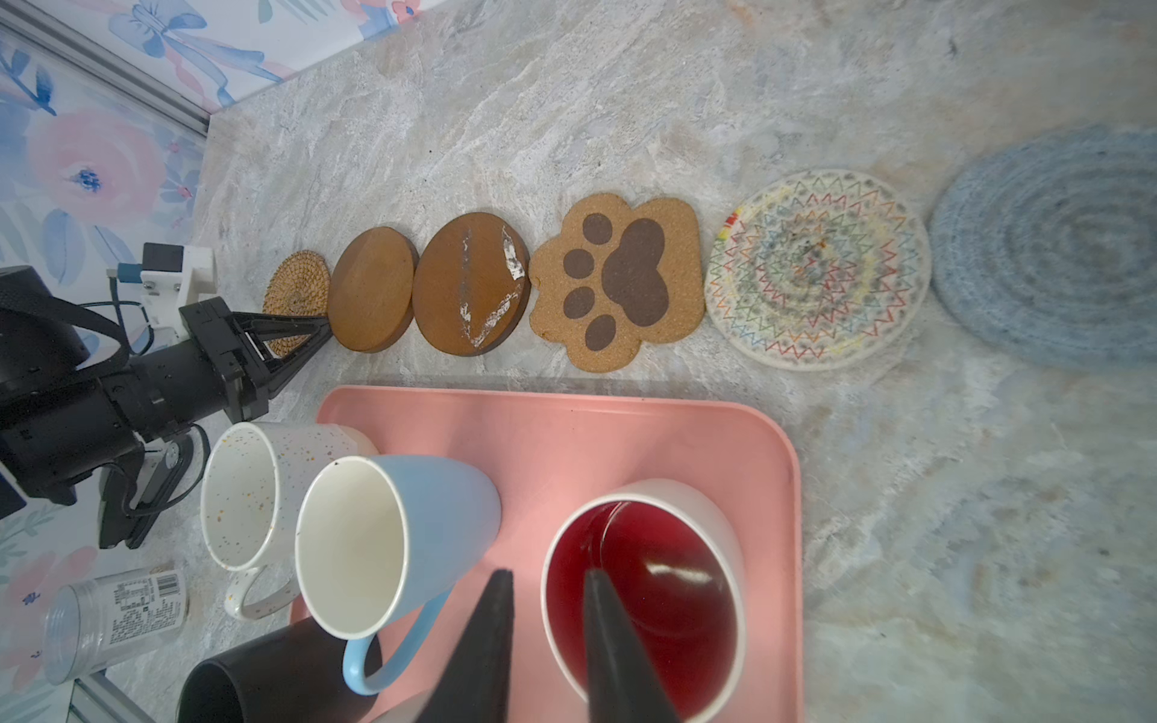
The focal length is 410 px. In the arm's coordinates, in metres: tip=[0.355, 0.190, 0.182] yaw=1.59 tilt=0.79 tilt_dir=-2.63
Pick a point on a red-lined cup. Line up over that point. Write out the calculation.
Red-lined cup: pixel (663, 564)
Where the gripper would land: (674, 510)
Offset right in the image ~ -0.007 m
Offset up in the image ~ -0.027 m
Image right, in the arm's axes = (cos(yaw), sin(yaw)) = (cos(1.59), sin(1.59)) = (-0.019, 1.000)
Image up, in the arm's axes = (-sin(yaw), cos(yaw)) = (-1.000, -0.019)
Move = offset right * image right + offset up * image up = -0.007 * (-0.019, 1.000) + (-0.027) * (-1.000, -0.019) = (0.027, -0.006) m
Goal = tip + move = (0.355, 0.190) + (0.027, -0.006) = (0.382, 0.184) m
Length of the move = sqrt(0.027**2 + (-0.006)**2) = 0.028 m
Lined up to begin with (within 0.02 m)? 0.028 >= 0.02, so no
